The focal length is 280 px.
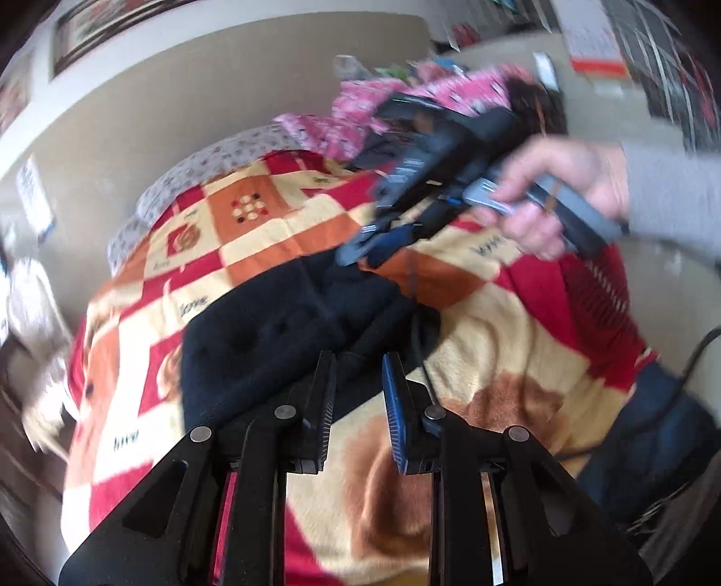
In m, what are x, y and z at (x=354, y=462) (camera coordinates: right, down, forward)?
(-0.002, 0.119, 0.171)

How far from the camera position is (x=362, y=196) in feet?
1.862

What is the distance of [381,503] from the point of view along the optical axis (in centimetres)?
14.2

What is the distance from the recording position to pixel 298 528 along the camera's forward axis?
13.5cm

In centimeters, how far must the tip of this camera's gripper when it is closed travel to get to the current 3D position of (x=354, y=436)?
9.2

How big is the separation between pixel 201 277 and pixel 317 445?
0.489 m

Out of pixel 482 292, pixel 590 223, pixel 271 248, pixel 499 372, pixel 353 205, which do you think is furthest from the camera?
pixel 353 205

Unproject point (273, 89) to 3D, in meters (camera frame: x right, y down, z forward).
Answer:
(-0.471, -1.163, 1.200)

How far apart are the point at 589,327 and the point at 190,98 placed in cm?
173.5

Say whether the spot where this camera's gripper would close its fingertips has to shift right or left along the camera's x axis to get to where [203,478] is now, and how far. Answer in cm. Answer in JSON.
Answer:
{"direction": "left", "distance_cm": 3.7}

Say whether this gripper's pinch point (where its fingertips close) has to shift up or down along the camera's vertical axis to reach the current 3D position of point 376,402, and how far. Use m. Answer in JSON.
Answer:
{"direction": "down", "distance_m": 0.052}

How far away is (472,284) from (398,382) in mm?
232

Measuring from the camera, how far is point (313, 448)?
0.067 meters

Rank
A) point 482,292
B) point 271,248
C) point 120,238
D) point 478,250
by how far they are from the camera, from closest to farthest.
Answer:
point 482,292
point 478,250
point 271,248
point 120,238

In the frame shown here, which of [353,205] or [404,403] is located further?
[353,205]

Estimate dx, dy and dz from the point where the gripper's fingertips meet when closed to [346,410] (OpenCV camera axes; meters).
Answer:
(-0.008, 0.056, 0.073)

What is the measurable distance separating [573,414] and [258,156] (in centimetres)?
126.4

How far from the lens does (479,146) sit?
158mm

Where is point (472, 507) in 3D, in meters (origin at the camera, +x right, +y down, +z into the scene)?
(0.024, 0.044, 0.041)

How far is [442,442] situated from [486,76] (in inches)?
43.32

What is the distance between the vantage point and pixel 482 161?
161 millimetres

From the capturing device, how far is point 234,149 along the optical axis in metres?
1.005

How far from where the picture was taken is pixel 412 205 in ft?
0.579

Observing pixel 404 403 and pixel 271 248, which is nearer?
pixel 404 403

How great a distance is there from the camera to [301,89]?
1273 millimetres

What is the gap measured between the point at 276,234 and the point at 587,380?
528 mm

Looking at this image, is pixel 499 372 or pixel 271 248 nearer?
pixel 499 372
